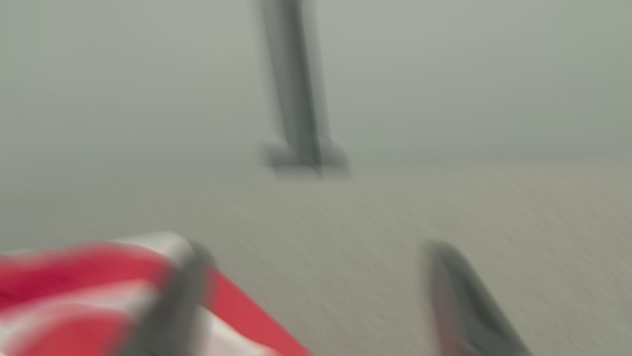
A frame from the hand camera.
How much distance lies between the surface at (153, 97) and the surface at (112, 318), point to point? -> The real-world distance between the surface at (153, 97) and the surface at (112, 318) is approximately 59.0 cm.
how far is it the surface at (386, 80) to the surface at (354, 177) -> The estimated distance from the surface at (354, 177) to the surface at (386, 80) is 31.0 cm.
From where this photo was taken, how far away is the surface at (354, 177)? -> From the viewpoint of this photo, the surface at (354, 177) is 42.6 cm away.
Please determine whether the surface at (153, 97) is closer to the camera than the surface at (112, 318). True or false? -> false
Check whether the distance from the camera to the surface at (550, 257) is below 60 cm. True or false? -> true
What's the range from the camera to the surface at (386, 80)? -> Relative to the camera, the surface at (386, 80) sits at a depth of 70.2 cm.
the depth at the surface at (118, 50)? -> The distance between the lens and the surface at (118, 50) is 73.0 cm.
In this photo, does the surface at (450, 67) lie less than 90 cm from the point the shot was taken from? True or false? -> true
